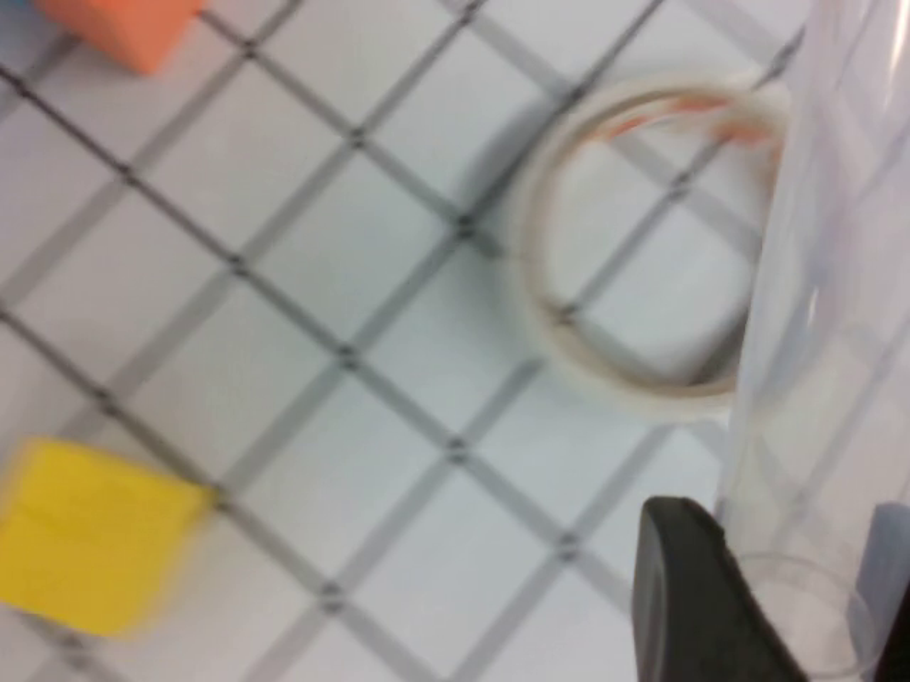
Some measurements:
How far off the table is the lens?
23.7 centimeters.

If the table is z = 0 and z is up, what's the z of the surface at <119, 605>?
2.5 centimeters.

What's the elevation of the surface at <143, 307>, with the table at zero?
0.0 centimeters.

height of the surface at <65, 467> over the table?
2.5 centimeters.

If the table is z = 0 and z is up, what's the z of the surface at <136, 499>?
2.5 centimeters.

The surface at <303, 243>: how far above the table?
0.0 centimeters.

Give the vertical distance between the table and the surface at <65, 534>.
2.5 centimeters.

